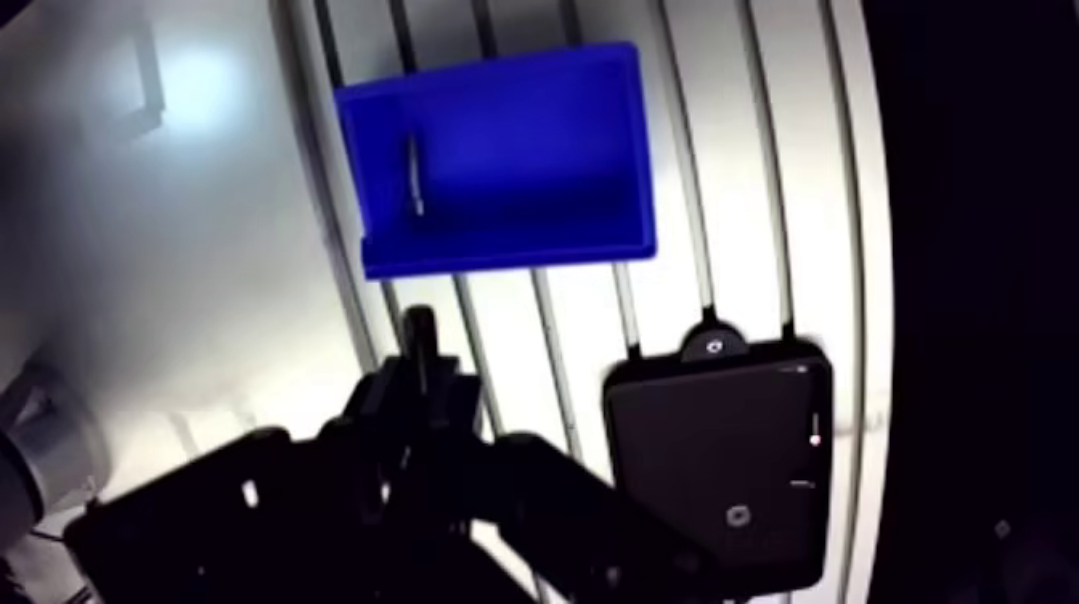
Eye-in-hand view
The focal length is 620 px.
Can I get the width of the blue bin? Around 100 millimetres.
